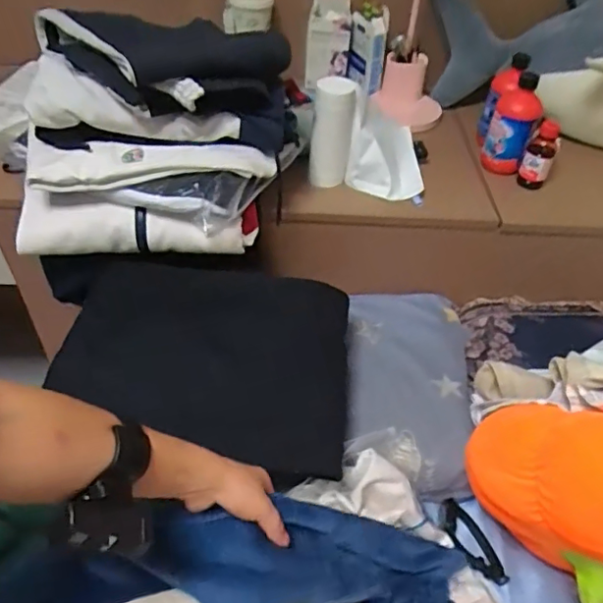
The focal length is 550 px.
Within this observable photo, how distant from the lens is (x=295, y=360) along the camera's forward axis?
689 mm

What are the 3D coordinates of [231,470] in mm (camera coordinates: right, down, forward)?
(-64, 156, 506)

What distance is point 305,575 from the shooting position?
54.0cm

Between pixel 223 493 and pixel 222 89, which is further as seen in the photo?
pixel 222 89

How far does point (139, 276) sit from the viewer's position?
79.6cm

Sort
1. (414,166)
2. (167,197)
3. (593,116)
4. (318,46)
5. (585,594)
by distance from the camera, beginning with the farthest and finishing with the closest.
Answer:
(318,46)
(593,116)
(414,166)
(167,197)
(585,594)

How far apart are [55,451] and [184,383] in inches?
11.96

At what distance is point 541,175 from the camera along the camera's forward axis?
0.91 m

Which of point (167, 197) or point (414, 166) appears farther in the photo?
point (414, 166)

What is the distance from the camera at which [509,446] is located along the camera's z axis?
1.958 feet

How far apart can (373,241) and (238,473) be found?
18.96 inches

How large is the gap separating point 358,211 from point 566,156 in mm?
429

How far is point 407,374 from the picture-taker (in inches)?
33.23

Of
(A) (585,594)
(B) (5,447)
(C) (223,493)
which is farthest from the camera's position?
(A) (585,594)

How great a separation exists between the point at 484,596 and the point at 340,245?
52.7cm

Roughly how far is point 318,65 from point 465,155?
0.35 m

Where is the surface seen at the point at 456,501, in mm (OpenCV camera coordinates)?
(216, 279, 771)

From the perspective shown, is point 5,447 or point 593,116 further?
point 593,116

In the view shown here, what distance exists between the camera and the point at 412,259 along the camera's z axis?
3.006ft

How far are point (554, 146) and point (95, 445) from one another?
0.81m

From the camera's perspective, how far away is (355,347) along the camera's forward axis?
88.9cm

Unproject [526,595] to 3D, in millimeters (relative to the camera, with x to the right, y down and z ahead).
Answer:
(291, 380, 713)

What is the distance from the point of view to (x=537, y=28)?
40.29 inches
